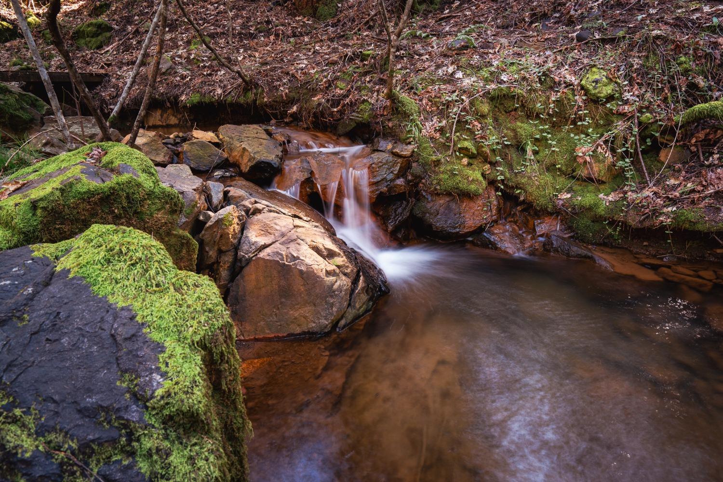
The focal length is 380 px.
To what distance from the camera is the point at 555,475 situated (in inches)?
110

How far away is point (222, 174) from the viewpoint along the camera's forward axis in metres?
6.23

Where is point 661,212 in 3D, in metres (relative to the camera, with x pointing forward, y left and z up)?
(5.64, -4.48, 0.43)

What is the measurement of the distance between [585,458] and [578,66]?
6.78 metres

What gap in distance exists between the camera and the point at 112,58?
35.9 feet

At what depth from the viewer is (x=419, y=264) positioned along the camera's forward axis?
6.03 metres

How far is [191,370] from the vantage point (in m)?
1.54

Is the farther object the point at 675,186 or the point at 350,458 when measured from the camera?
the point at 675,186

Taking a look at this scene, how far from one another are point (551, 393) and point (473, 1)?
10240mm

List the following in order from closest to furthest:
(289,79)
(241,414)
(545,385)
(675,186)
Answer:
(241,414), (545,385), (675,186), (289,79)

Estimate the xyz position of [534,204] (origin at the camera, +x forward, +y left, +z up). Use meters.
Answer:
(6.48, -2.96, 0.63)

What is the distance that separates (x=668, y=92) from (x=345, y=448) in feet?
24.2

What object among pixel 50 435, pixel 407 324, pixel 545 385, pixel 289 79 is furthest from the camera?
pixel 289 79

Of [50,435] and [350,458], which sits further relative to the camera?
[350,458]

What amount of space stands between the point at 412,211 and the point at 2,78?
34.7 ft

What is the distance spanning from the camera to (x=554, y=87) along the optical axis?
22.4ft

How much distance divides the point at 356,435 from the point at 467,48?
795cm

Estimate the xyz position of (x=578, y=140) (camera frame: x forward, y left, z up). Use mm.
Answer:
(6531, -3753, 1729)

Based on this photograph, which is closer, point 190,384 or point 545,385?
point 190,384

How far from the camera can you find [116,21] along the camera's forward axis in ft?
40.0

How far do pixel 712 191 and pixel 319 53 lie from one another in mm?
8216

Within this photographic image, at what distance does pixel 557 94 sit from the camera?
6.76m

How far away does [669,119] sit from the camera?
6.04 metres
